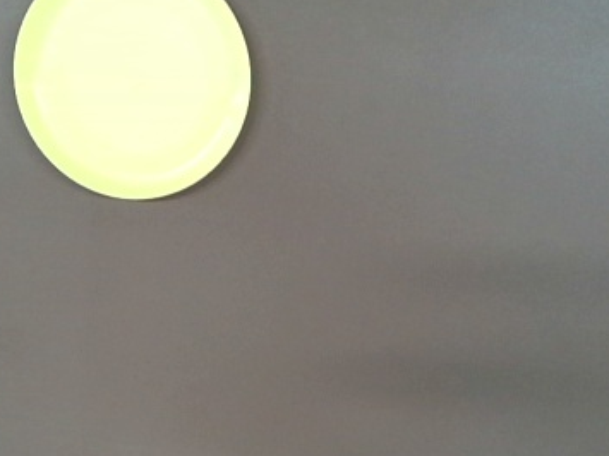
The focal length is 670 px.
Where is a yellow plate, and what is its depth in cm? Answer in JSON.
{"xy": [131, 50], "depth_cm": 51.9}
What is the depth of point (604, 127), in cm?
53.3
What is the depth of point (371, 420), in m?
0.62
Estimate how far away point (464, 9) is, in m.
0.51
